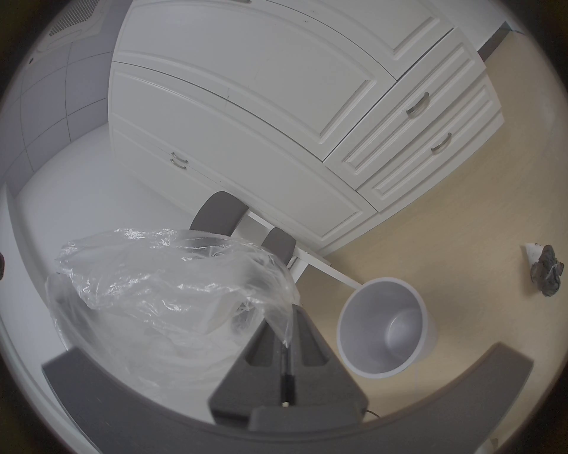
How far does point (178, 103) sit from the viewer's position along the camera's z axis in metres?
0.465

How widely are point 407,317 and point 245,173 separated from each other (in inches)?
33.30

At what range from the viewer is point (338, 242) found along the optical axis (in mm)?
882

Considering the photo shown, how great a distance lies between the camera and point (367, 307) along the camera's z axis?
0.379 metres

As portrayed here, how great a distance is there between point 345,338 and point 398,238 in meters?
0.482

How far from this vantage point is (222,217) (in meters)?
0.727

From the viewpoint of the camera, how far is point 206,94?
43.9 cm

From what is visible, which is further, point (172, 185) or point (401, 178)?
point (172, 185)

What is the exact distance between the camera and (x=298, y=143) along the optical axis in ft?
1.762

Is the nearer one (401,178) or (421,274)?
(421,274)

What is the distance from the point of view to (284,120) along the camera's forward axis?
1.577 ft

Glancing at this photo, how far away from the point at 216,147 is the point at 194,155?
0.490ft

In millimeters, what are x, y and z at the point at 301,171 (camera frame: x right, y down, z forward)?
(72, -232, 616)

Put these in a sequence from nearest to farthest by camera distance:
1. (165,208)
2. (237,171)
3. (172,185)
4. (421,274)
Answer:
1. (421,274)
2. (237,171)
3. (172,185)
4. (165,208)

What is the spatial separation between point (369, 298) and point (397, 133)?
542mm

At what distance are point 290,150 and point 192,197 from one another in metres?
0.682

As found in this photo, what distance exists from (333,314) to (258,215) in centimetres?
64.8

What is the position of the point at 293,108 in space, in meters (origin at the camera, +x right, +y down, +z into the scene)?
(0.033, -0.408, 0.447)

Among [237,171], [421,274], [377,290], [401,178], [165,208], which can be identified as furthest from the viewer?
[165,208]

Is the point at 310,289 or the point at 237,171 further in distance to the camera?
the point at 310,289

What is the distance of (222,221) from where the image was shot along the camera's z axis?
728mm

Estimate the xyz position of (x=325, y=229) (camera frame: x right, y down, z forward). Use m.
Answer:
(0.227, 0.010, 0.818)

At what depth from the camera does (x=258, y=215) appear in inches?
33.39
